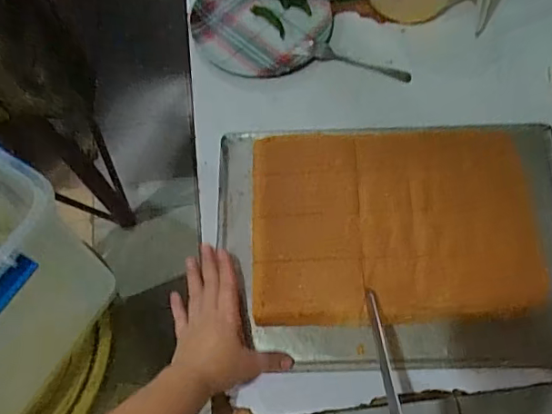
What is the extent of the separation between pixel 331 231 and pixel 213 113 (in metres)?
0.275

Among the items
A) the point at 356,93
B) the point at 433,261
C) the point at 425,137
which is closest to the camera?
the point at 433,261

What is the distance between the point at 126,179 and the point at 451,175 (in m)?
1.070

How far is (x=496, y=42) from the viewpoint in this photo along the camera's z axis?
29.99 inches

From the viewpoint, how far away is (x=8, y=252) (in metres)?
0.525

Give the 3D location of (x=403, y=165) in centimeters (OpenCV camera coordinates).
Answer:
(15.2, -4.9, 60.7)

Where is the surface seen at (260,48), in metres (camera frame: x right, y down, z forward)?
(-0.022, -0.237, 0.787)

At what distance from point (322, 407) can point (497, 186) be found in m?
0.322

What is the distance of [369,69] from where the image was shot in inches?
29.85

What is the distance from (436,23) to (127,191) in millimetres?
981

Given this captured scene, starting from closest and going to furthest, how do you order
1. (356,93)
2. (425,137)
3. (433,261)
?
(433,261) < (425,137) < (356,93)

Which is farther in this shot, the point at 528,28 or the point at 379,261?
the point at 528,28

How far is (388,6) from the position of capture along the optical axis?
2.609 ft

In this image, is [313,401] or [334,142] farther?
[334,142]

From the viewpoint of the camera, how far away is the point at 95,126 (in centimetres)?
137.8

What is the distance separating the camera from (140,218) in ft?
4.907

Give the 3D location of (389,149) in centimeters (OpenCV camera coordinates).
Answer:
(13.8, -6.9, 62.0)

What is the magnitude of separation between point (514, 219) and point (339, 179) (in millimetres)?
200

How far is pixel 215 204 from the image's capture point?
2.216 ft

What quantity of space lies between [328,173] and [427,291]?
17.9 cm

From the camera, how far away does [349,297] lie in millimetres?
545

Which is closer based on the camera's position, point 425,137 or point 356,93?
point 425,137

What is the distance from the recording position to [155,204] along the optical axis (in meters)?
1.515
